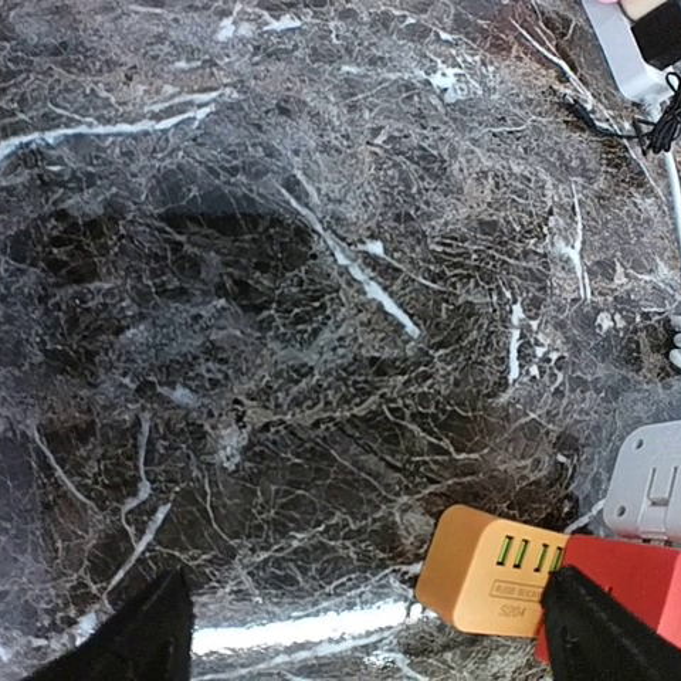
(1) If paper is unrolled rightward across the image from beyond both, which of the red cube socket at (676, 589) or the orange USB power strip at (485, 568) vanishes under it first?
1) the orange USB power strip
2) the red cube socket
Solution: 1
(2) A guess about which side of the orange USB power strip at (485, 568) the red cube socket at (676, 589) is on turned out incorrect. Which side was guessed, left or right?
1) left
2) right
Solution: 1
